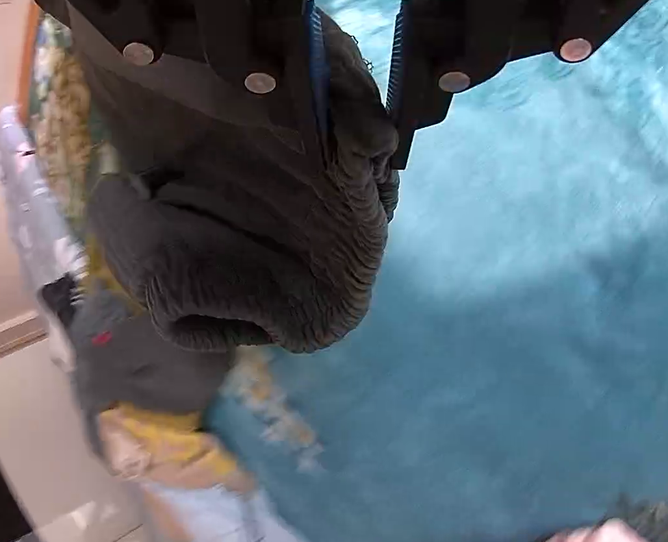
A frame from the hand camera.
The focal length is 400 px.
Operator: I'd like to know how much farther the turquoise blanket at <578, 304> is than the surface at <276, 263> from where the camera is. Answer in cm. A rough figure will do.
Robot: 3
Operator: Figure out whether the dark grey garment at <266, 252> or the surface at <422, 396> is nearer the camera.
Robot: dark grey garment at <266, 252>
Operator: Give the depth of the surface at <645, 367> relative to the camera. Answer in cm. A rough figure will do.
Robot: 17
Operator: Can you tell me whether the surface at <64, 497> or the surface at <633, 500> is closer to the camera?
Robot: surface at <633, 500>
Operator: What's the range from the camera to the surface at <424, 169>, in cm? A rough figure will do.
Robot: 22
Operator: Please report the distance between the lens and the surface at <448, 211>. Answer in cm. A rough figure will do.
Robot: 22
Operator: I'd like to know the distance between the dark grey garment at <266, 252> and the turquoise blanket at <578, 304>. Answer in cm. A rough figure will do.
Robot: 16
